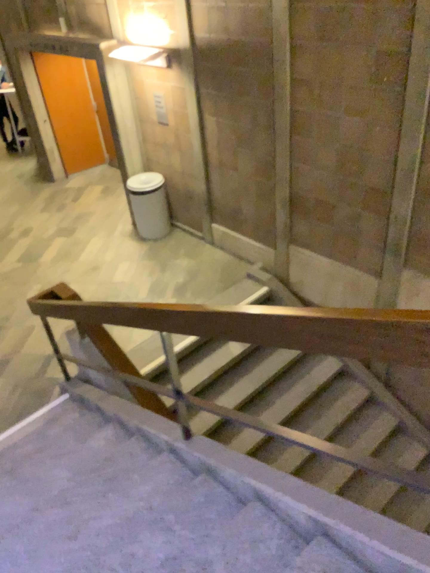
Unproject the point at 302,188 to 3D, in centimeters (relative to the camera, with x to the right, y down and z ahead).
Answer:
(82, -86, 448)

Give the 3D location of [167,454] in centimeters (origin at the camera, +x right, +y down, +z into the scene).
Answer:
(-24, 92, 253)

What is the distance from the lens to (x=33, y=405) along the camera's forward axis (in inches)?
158

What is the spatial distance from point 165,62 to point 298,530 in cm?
462

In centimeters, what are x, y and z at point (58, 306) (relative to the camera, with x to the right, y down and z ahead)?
(-89, 15, 275)

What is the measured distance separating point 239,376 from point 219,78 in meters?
2.85

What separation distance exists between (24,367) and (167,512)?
2848 mm

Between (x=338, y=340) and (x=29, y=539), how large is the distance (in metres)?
1.99

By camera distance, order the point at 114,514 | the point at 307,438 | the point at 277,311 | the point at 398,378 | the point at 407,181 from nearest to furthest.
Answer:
the point at 277,311 < the point at 307,438 < the point at 114,514 < the point at 407,181 < the point at 398,378

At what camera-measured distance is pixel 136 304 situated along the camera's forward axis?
7.01ft

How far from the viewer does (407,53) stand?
10.5 feet

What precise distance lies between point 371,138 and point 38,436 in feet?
10.8

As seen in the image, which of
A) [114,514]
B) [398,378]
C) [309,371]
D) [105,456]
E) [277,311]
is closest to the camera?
[277,311]

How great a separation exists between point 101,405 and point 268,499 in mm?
1917

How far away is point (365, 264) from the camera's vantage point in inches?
169

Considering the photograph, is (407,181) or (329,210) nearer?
(407,181)

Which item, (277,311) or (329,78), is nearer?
(277,311)

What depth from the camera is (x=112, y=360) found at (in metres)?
3.51

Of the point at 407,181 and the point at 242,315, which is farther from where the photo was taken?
the point at 407,181

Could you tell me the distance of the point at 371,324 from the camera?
1049mm

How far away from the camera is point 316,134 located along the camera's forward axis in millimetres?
4070

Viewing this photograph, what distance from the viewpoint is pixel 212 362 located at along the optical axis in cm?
448

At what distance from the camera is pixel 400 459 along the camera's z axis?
412 cm
